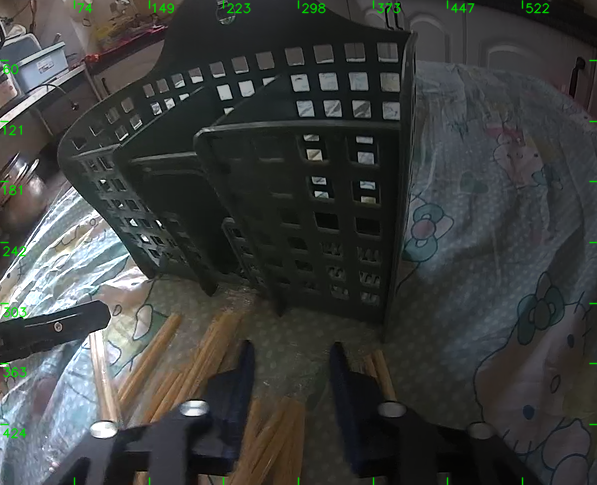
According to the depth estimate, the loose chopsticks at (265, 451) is 4 inches from the camera.
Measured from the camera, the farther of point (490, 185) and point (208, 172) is point (490, 185).
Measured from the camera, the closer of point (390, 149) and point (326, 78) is point (390, 149).
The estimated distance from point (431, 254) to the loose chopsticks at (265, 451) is 5 inches.
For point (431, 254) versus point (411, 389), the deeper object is point (431, 254).
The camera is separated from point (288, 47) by 5 inches.
